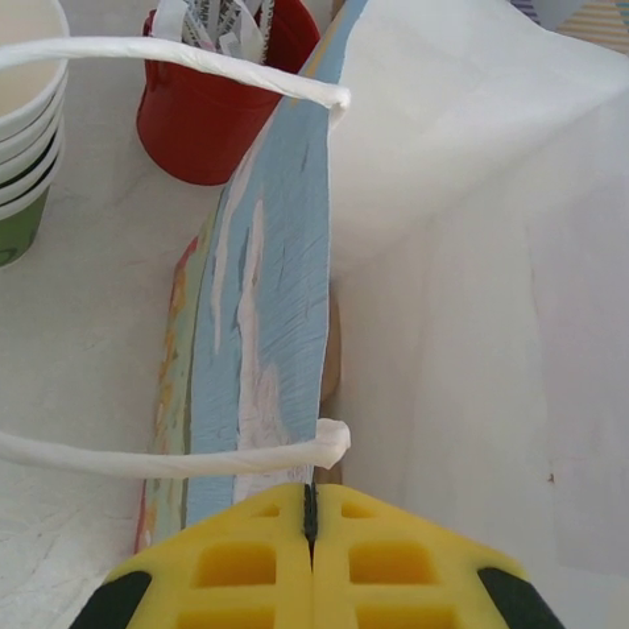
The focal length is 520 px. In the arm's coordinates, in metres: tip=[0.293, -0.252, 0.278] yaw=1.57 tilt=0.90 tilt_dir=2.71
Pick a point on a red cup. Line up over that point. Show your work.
Red cup: at (199, 119)
Where the gripper would land: (111, 506)
Error right in the picture ≈ 0.016 m
Error up in the picture ≈ 0.227 m
Picture right, in the arm's axes = (cos(yaw), sin(yaw)) = (cos(1.57), sin(1.57)) = (0.001, 1.000)
Picture up, in the arm's axes = (-sin(yaw), cos(yaw)) = (-1.000, 0.001)
Move = error right × picture right + error up × picture up = 0.016 × (0.001, 1.000) + 0.227 × (-1.000, 0.001) = (-0.227, 0.016) m
New position = tip + move = (0.293, -0.252) + (-0.227, 0.016) = (0.066, -0.236) m
Distance to move = √((-0.227)² + 0.016²) = 0.228 m
Lined up before the move (within 0.02 m)? 0.228 ≥ 0.02, so no
